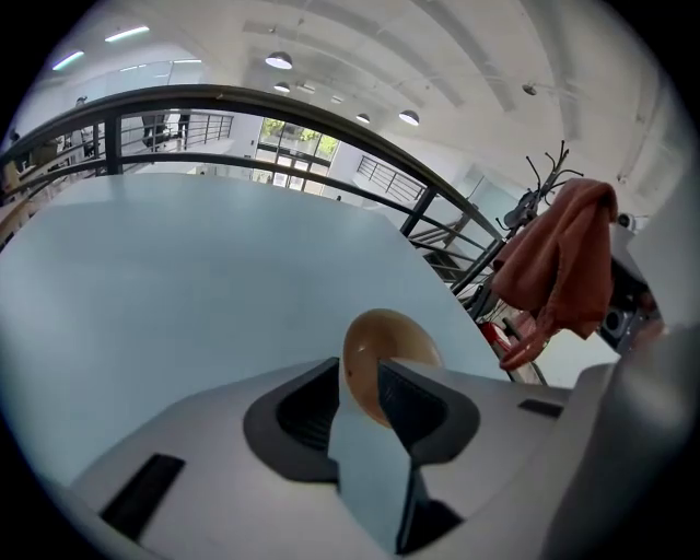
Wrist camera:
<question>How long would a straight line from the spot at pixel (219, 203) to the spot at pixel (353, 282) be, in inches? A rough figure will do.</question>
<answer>The distance is about 13 inches.</answer>
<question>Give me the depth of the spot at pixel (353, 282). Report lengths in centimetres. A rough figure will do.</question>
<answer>Maybe 28 centimetres.</answer>
